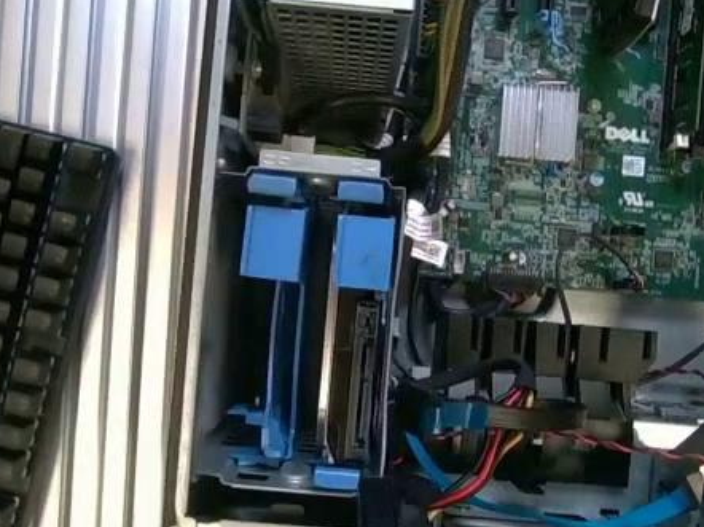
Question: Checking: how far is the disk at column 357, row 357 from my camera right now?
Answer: 23.6 centimeters

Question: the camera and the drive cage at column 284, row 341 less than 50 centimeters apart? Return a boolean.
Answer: True

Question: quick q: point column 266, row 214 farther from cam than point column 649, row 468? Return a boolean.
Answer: False

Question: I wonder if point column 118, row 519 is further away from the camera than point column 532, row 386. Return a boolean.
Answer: True

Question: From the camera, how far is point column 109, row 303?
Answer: 38.9 centimeters

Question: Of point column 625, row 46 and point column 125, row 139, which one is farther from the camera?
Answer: Point column 125, row 139

